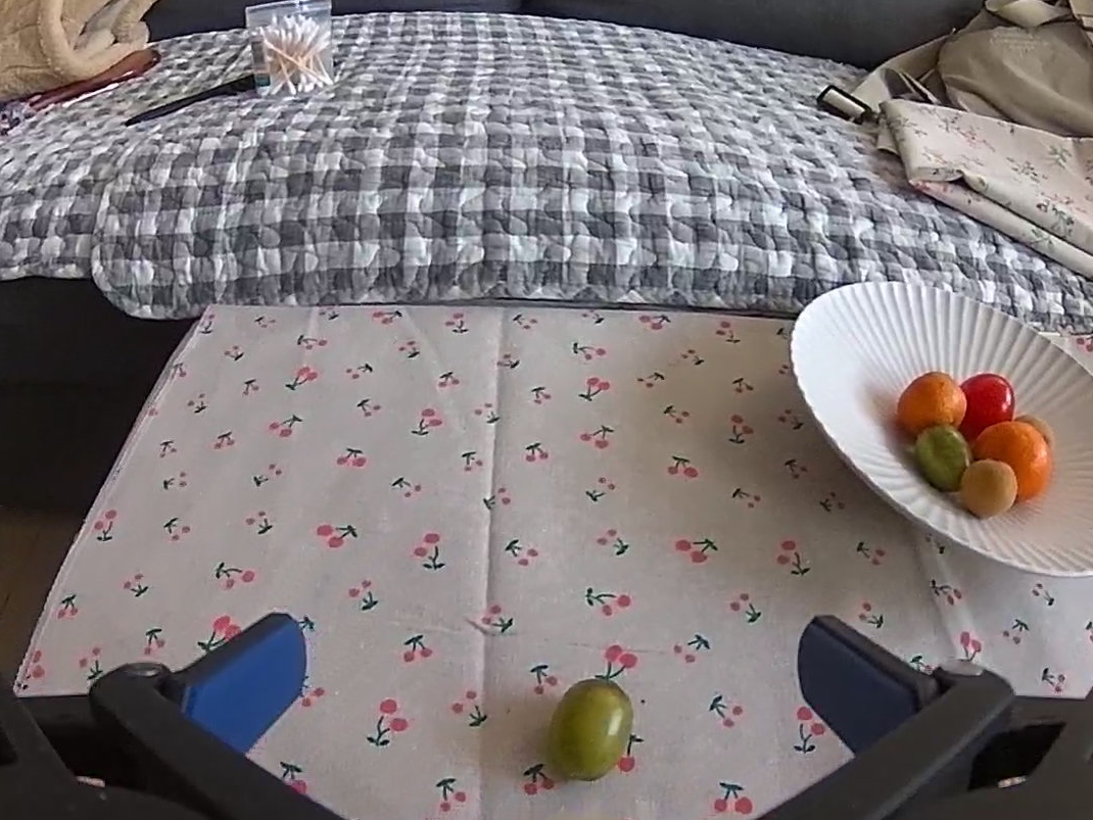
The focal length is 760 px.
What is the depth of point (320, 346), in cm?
40.8
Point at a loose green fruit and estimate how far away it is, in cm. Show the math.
Location: (589, 729)
Edges: (549, 723), (630, 737)
Apparent size = sqrt((630 - 549)**2 + (737 - 723)**2) = 82 px
Real size ~ 2.7 cm
Depth = focal length * real size / apparent size = 760 * 2.7 / 82 = 25.0 cm
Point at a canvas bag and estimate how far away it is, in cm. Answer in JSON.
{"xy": [1062, 63], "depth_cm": 61.0}
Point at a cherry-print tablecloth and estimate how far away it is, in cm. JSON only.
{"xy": [460, 492], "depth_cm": 33.8}
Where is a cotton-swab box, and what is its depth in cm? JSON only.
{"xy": [291, 48], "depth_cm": 53.2}
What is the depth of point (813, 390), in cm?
33.7
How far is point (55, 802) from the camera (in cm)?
5.8
